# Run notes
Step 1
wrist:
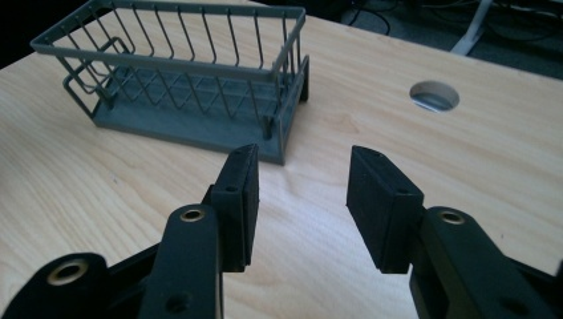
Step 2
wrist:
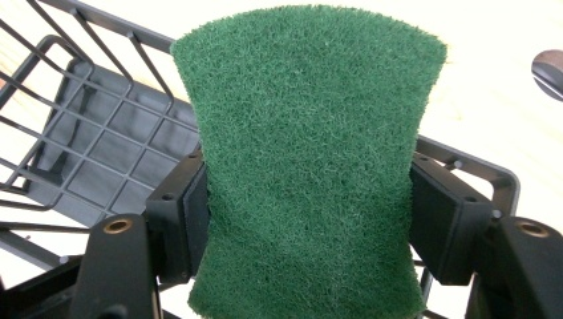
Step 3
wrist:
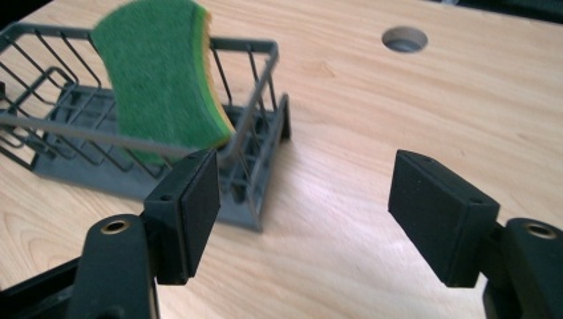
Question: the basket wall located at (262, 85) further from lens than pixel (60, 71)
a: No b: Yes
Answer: a

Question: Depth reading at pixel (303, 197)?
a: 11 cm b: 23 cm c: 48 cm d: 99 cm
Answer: b

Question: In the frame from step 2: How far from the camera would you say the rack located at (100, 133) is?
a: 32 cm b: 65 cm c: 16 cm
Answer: c

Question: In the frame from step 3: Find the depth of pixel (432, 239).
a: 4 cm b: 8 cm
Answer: b

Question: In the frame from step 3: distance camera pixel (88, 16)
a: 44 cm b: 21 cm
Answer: a

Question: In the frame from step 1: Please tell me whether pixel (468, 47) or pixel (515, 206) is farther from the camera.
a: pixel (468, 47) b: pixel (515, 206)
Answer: a

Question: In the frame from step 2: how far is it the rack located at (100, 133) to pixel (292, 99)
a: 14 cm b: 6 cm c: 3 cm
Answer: a

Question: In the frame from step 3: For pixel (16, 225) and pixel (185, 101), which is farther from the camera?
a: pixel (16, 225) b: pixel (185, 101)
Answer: a

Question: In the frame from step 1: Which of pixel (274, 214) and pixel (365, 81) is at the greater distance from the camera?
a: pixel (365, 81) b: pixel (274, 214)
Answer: a

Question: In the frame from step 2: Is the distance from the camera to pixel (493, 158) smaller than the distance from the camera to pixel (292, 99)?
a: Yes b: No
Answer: b

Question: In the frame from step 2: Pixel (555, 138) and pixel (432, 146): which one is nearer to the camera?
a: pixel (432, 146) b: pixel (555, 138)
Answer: a

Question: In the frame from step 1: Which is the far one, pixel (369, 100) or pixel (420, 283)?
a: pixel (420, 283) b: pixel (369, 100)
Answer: b

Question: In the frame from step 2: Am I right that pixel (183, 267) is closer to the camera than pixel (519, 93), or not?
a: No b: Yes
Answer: b

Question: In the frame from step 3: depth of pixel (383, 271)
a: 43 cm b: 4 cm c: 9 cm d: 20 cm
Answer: d

